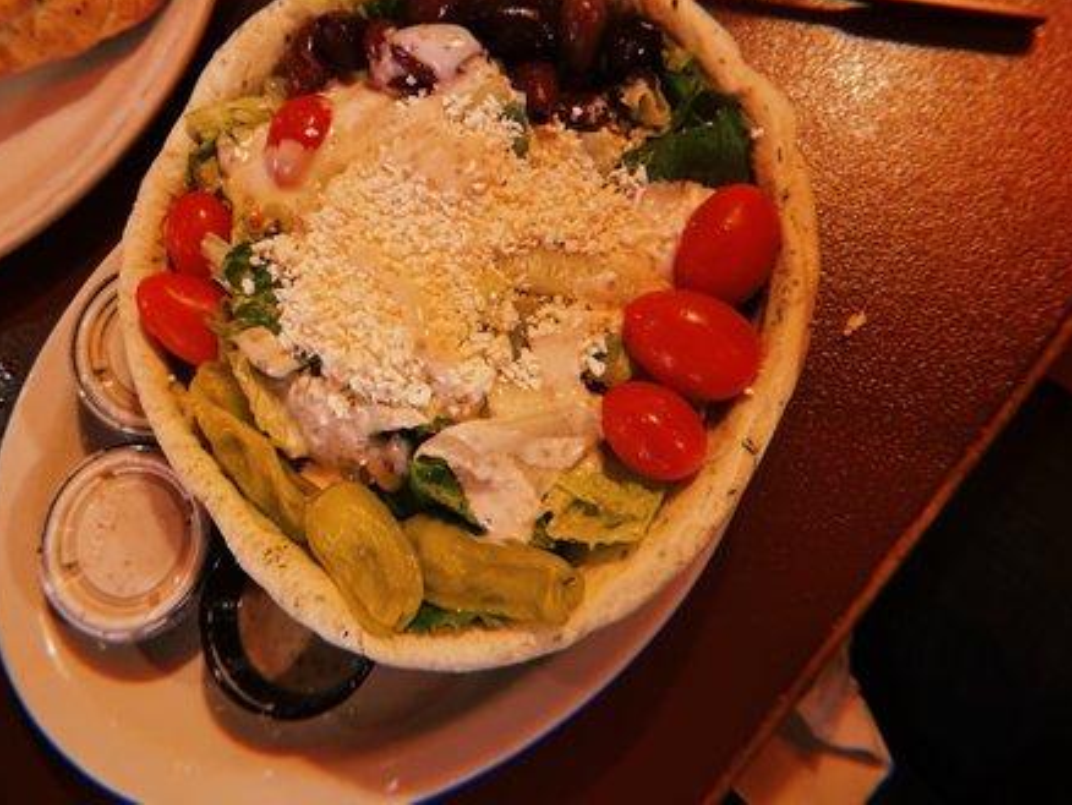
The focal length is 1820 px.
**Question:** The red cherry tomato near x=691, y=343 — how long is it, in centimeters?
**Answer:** Approx. 4.4 cm

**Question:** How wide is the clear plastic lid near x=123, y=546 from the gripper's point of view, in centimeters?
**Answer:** Approx. 6.5 cm

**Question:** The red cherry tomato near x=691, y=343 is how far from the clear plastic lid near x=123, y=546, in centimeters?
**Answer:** Approx. 20.5 cm

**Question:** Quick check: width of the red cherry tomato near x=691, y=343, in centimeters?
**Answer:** Approx. 2.9 cm

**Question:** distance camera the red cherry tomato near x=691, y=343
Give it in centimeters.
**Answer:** Approx. 54.7 cm

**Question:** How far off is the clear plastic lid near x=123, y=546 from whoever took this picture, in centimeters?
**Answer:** Approx. 60.7 cm

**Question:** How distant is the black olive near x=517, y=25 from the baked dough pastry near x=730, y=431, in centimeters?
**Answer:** Approx. 14.9 cm

